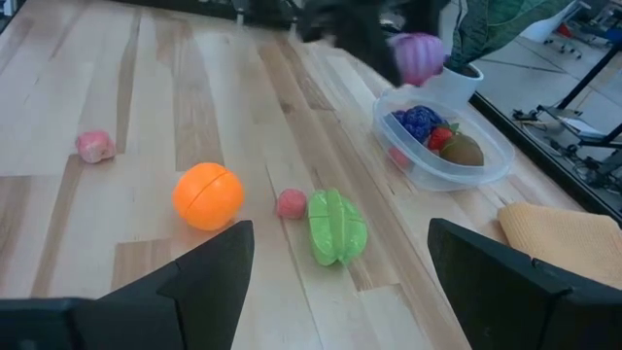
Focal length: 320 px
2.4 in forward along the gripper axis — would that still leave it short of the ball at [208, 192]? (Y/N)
Y.
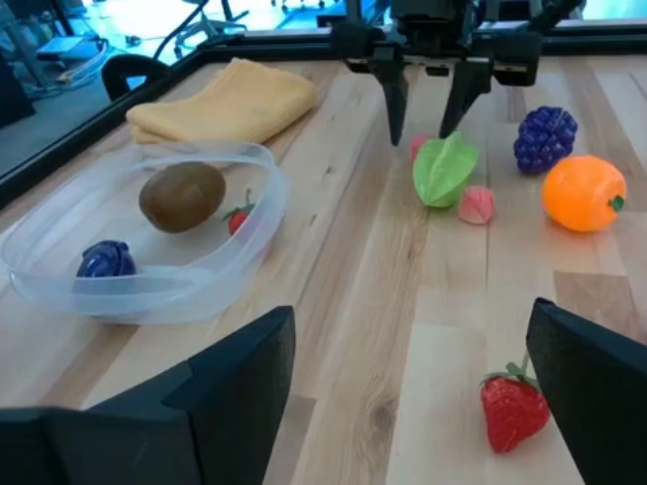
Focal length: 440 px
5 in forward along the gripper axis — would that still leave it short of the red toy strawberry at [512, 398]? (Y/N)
N.
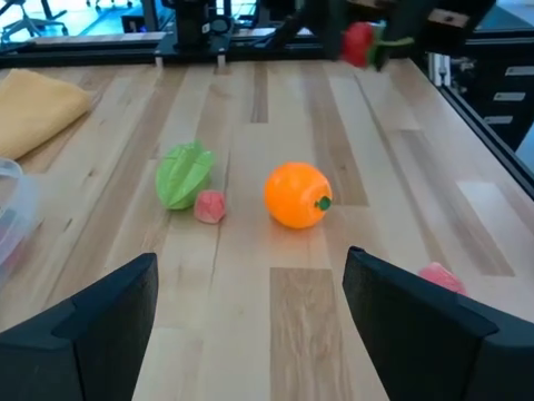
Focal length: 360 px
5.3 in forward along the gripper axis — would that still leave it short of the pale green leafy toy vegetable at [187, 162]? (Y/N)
Y.
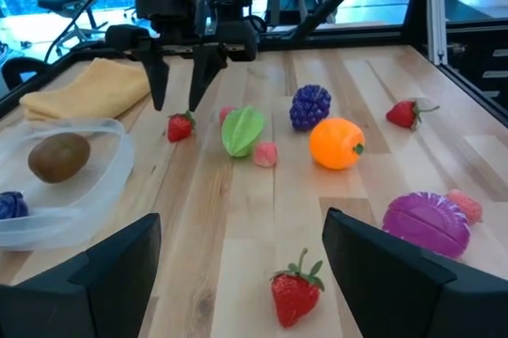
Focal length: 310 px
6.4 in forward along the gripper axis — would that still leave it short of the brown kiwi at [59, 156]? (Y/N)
Y.
